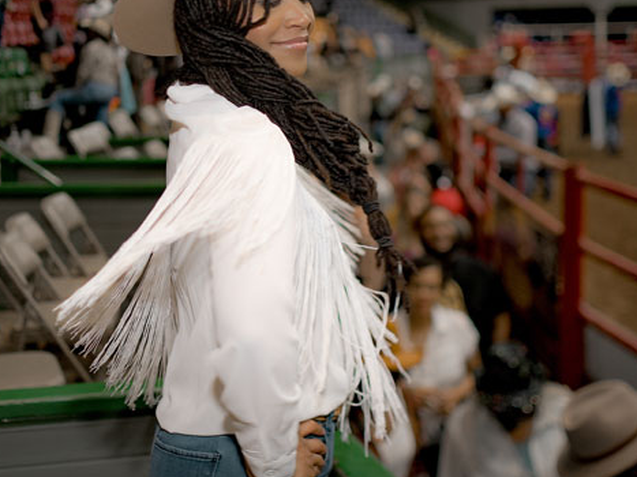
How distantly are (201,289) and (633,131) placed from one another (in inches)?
702

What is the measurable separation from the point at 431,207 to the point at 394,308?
9.88 feet

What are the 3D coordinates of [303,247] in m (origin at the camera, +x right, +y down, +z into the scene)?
(-0.02, 0.01, 1.43)

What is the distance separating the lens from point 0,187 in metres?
5.07

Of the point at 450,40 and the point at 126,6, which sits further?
the point at 450,40

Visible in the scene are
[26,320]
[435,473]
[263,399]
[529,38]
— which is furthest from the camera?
[529,38]

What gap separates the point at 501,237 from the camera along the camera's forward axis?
653 cm

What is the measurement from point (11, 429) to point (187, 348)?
1.05m

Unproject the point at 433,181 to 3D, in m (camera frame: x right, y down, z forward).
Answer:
(0.90, -0.45, 7.50)

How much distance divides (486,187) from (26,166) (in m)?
3.56

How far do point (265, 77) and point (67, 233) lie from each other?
12.4ft

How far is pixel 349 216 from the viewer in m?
1.65

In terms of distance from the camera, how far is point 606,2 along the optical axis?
2822 cm

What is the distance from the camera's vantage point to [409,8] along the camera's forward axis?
32331mm

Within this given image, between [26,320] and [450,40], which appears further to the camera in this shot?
[450,40]

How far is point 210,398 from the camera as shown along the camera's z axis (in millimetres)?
1379

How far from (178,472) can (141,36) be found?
2.40ft

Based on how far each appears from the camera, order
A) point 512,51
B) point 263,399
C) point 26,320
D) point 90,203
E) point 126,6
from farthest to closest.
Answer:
point 512,51
point 90,203
point 26,320
point 126,6
point 263,399

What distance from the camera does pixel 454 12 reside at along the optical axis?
3207cm

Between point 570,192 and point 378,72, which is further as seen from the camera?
point 378,72

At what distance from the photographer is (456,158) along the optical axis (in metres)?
10.0

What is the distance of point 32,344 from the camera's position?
454cm

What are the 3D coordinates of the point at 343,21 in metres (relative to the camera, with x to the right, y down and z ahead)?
(0.68, -6.05, 26.23)
